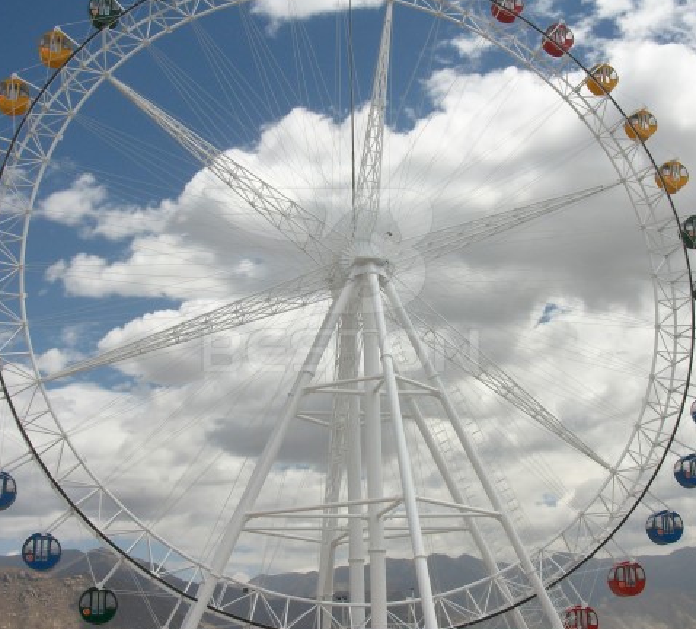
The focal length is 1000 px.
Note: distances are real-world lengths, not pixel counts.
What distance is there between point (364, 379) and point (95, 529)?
8665mm

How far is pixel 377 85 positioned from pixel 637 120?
9.43 meters

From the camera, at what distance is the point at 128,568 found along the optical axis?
2743 centimetres

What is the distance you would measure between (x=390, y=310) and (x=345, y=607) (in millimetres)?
9291

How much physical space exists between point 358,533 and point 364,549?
632 millimetres

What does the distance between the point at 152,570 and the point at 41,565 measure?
367 cm

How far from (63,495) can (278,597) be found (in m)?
6.74

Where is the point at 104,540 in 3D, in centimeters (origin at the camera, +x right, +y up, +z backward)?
(-677, -629, -2767)

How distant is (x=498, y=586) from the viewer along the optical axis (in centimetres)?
2854

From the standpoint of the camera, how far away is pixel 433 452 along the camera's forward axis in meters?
28.5

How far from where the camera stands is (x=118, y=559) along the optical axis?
89.1ft

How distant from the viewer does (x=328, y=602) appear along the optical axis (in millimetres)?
28564

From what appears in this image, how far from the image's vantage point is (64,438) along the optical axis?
28.8 m

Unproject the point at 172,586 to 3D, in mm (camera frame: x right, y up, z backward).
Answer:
(-4807, -7442, -27303)

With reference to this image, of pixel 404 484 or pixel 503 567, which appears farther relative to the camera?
pixel 503 567

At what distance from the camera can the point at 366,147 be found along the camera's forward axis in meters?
30.5

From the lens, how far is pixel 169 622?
26416mm

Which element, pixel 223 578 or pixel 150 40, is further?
pixel 150 40

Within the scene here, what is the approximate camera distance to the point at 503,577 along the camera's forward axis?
28.2 m

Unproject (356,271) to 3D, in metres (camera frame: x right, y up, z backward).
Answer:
(0.24, 1.29, -30.33)

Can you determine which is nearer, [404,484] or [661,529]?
[404,484]
